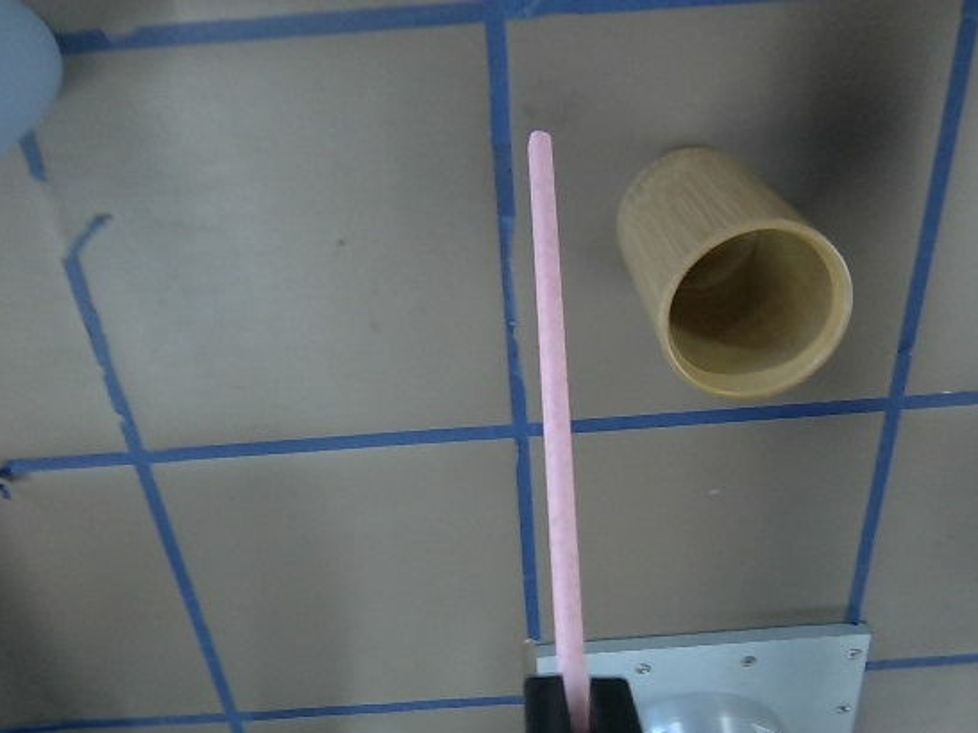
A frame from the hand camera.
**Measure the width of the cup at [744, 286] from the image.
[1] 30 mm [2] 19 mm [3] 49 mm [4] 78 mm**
[4]

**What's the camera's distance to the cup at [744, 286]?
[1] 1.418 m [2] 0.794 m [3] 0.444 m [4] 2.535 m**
[3]

